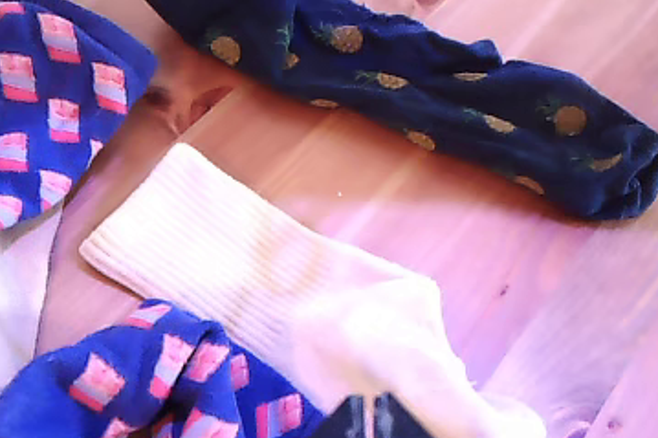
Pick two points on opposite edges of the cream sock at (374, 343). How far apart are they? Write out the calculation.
Real size ≈ 20.7 cm
Edge pixels: (124, 205), (544, 437)
Size in the image = √((544 - 124)² + (437 - 205)²) = 480 px
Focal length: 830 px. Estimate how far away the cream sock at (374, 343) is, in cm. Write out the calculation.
Depth = focal length · real size / size in the image = 830 · 20.7 / 480 = 35.8 cm
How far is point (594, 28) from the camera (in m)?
0.462
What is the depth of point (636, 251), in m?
0.390
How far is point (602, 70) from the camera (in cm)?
44.6
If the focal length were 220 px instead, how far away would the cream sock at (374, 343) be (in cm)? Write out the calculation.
Depth = focal length · real size / size in the image = 220 · 20.7 / 480 = 9.5 cm
